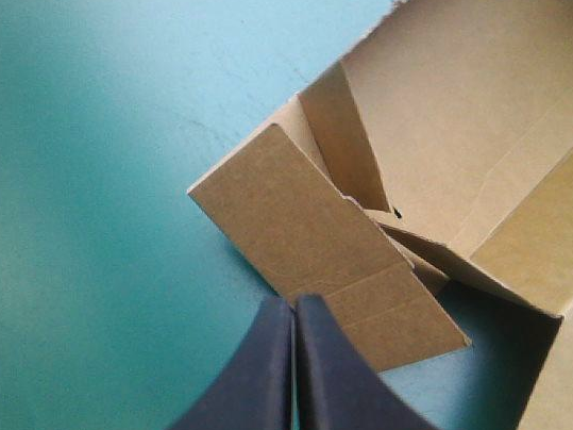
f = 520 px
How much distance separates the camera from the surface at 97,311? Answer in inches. Approx. 15.5 inches.
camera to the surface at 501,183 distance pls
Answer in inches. Approx. 15.3 inches.
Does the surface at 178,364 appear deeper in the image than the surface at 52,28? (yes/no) No.
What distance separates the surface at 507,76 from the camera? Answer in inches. Approx. 15.1 inches.
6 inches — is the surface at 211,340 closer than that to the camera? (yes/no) No.
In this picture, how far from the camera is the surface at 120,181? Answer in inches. Approx. 16.3 inches.
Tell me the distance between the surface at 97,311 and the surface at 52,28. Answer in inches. Approx. 9.8 inches.
